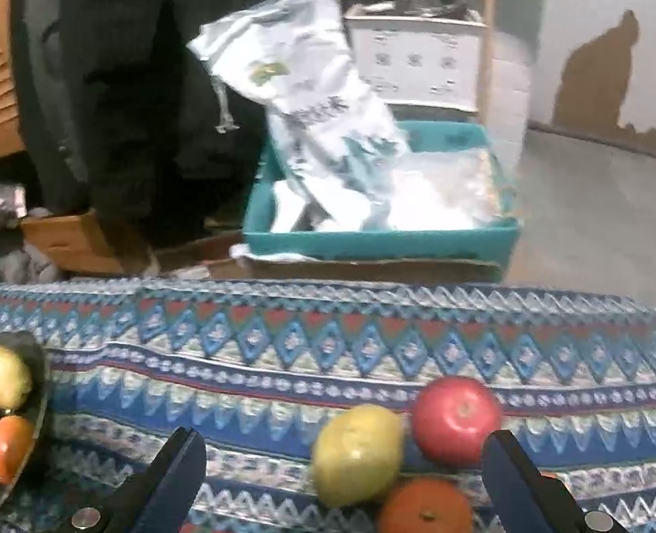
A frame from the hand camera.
* **range the spot at <461, 126> to the spot at <126, 351> (centimeters):** 59.7
* **measured depth of the spot at <498, 321> (centimeters):** 35.8
* **the spot at <304, 340> vs the spot at <461, 282> farther:** spot at <461, 282>
* **nearer item, the spot at <285, 27> vs the spot at <436, 359>:** spot at <436, 359>
* **viewer distance to the spot at <461, 126> (centimeters):** 65.1
* **est. distance the spot at <461, 282> to the spot at <498, 321> (centimeters):** 18.3
* **point-to-point distance the spot at <436, 359>–the spot at <304, 340> (centimeters):** 11.9
